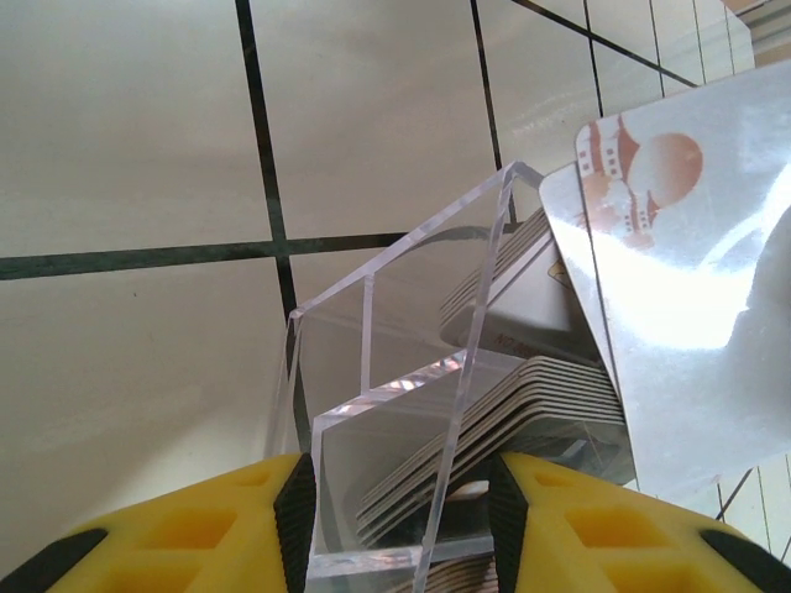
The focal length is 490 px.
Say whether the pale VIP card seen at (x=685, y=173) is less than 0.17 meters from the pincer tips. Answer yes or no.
Yes.
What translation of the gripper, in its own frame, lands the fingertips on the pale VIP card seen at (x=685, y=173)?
Right 0.048 meters / up 0.055 meters / forward 0.014 meters.
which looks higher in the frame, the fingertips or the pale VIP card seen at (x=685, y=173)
The pale VIP card seen at (x=685, y=173).
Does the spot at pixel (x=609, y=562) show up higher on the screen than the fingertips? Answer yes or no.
No.
